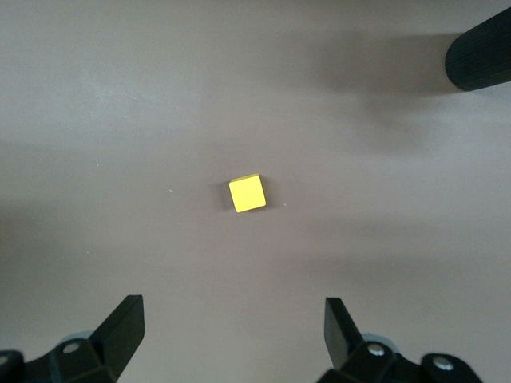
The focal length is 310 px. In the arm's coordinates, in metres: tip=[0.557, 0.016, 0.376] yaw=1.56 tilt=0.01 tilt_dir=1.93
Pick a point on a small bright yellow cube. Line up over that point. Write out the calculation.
Small bright yellow cube: at (247, 193)
Spot straight below the gripper: (246, 207)
Gap right in the image ≈ 0.002 m
Gap up in the image ≈ 0.022 m
Image right, in the arm's axes = (cos(yaw), sin(yaw)) = (cos(1.56), sin(1.56)) = (0.011, 1.000)
Image up, in the arm's axes = (-sin(yaw), cos(yaw)) = (-1.000, 0.011)
Move = gap right · image right + gap up · image up = 0.002 · (0.011, 1.000) + 0.022 · (-1.000, 0.011) = (-0.022, 0.002) m
Target = tip + move = (0.557, 0.016) + (-0.022, 0.002) = (0.535, 0.018) m
Length of the move = √((-0.022)² + 0.002²) = 0.022 m
Lined up before moving (within 0.02 m)? 0.022 ≥ 0.02, so no
